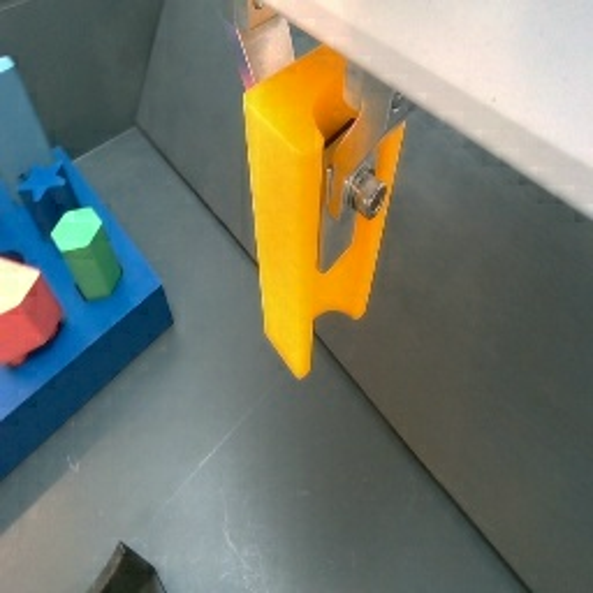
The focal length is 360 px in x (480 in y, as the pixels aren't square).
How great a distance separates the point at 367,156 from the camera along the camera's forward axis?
0.115m

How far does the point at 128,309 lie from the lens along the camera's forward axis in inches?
13.08

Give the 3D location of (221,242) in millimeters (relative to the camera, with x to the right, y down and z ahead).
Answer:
(-84, -50, 442)

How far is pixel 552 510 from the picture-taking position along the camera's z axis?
0.266 meters

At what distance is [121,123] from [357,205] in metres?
0.522

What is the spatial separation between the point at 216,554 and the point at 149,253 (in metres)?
0.265

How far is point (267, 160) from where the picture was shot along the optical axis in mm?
119

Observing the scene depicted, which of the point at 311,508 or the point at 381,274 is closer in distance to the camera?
the point at 311,508

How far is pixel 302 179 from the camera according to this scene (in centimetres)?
11.1

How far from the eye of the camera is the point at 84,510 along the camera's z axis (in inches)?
11.75

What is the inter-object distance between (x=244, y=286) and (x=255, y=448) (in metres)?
0.142

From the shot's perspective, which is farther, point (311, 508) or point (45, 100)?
point (45, 100)

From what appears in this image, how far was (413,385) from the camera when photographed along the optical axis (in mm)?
321

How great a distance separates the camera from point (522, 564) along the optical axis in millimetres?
276

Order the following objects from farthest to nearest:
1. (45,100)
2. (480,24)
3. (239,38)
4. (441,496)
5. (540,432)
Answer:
(45,100) → (441,496) → (540,432) → (239,38) → (480,24)

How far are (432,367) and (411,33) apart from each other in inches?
10.87

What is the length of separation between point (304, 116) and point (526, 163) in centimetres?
6.6

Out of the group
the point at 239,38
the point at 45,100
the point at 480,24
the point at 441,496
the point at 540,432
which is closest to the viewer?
the point at 480,24

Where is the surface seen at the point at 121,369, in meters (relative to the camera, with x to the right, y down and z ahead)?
(-0.167, 0.054, 0.357)

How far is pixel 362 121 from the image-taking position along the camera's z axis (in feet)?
0.358

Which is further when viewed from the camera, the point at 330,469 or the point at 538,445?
the point at 330,469

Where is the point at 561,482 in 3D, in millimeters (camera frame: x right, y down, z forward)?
(200, 103, 263)

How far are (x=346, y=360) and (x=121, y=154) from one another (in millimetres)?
392
